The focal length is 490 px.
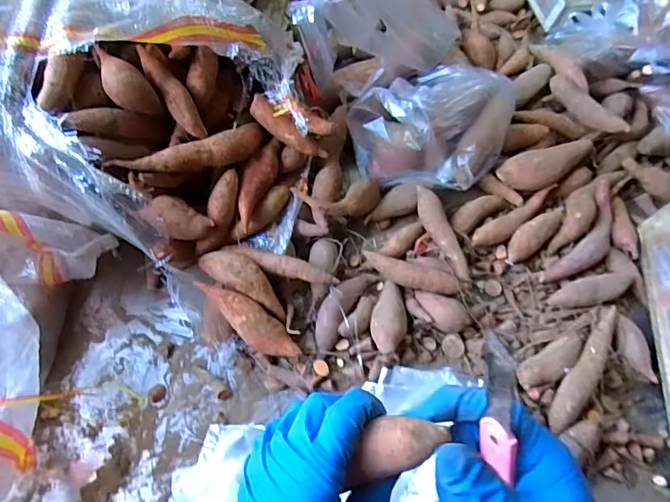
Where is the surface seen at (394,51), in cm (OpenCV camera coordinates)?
(7.6, -25.6, 63.3)

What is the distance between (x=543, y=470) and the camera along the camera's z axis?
0.237m

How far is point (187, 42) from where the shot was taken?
528mm

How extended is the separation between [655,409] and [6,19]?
0.797 meters

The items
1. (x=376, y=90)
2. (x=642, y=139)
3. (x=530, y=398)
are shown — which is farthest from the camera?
(x=642, y=139)

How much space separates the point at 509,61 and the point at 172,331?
62.2 cm

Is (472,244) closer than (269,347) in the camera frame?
No

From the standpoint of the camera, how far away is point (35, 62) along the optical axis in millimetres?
488

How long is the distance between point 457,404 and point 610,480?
348mm

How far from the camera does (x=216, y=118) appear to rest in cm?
57.3

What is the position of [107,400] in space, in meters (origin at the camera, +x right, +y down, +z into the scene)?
(-0.242, 0.160, 0.525)

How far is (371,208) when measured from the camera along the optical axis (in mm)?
617

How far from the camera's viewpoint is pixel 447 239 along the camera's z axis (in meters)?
0.597

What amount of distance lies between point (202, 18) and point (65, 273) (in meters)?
0.307

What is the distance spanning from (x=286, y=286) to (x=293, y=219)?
3.18 inches

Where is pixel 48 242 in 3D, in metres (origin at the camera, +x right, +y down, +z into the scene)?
(-0.291, -0.009, 0.502)

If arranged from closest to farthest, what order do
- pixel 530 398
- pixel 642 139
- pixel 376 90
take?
pixel 530 398
pixel 376 90
pixel 642 139

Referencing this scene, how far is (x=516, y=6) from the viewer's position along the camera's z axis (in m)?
0.896

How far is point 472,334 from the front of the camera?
563 mm

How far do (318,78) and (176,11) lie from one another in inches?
7.62

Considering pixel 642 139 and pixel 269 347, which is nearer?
pixel 269 347

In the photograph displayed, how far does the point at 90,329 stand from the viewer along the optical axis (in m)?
0.574
